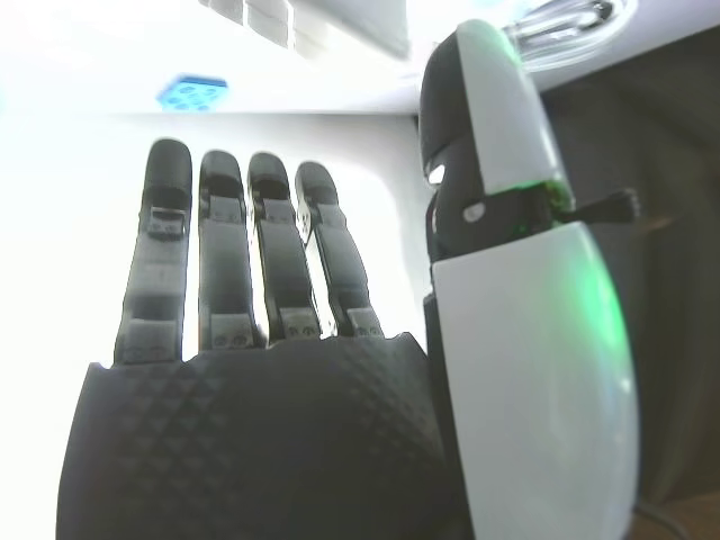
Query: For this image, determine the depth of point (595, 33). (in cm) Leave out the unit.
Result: 29.8
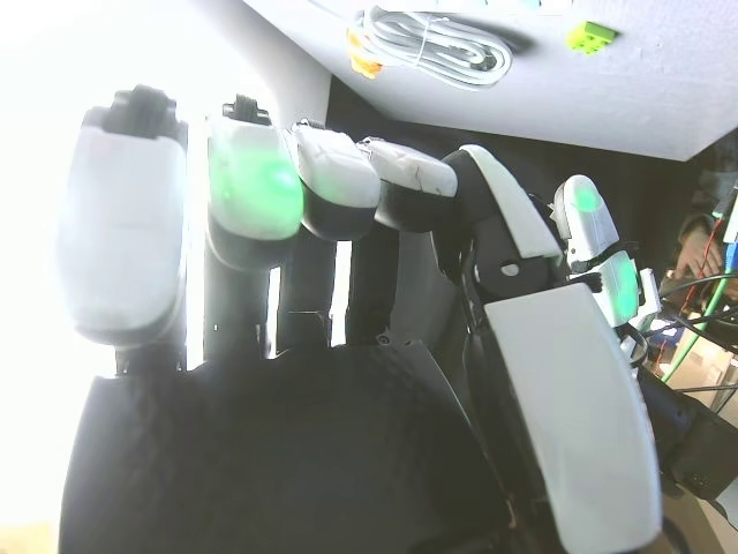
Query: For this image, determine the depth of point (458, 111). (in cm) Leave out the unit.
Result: 65.2
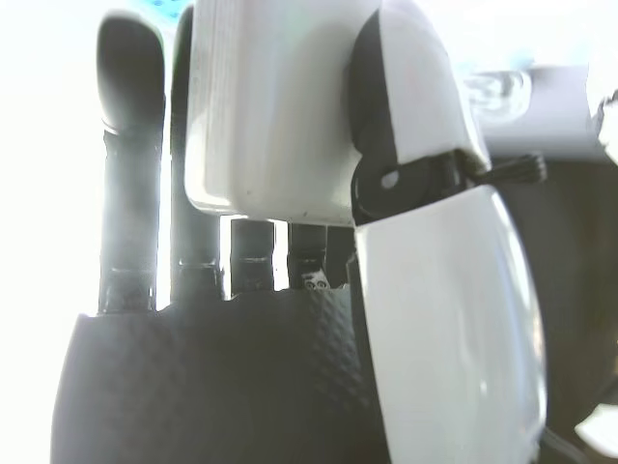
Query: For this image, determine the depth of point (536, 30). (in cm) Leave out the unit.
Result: 19.9
